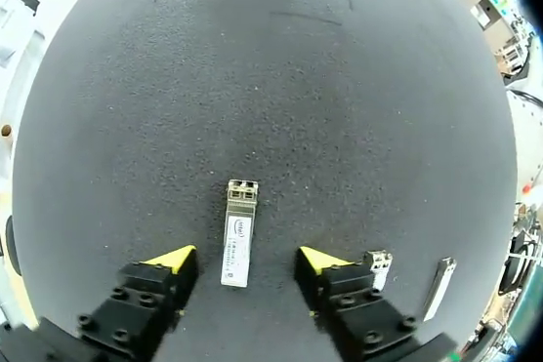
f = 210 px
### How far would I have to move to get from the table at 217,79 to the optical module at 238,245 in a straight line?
The straight-line distance between the table at 217,79 and the optical module at 238,245 is 94 millimetres.

